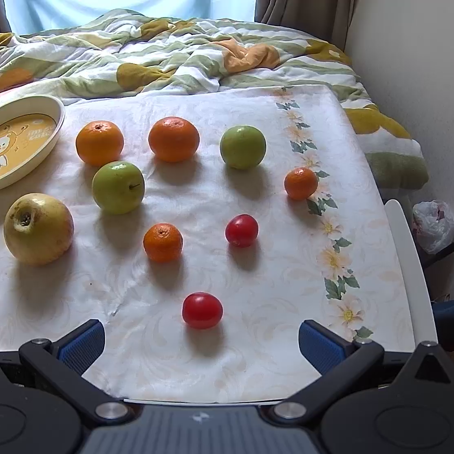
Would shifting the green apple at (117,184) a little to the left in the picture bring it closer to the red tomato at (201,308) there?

no

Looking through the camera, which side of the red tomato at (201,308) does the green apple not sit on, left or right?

right

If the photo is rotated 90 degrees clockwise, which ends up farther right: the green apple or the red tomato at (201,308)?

the green apple

